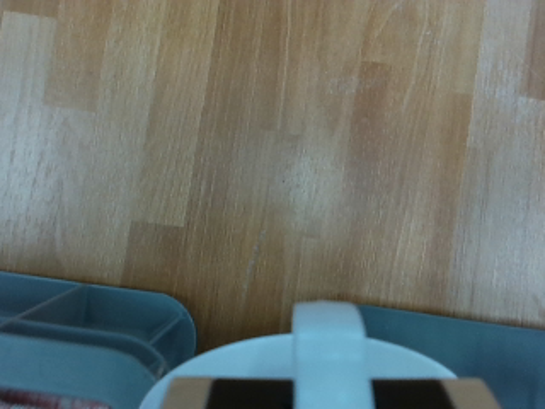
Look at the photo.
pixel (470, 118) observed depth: 29.3 cm.
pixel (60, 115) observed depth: 27.2 cm.
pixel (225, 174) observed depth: 27.9 cm.
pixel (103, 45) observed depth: 27.5 cm.
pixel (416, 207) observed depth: 28.8 cm.
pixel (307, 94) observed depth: 28.4 cm.
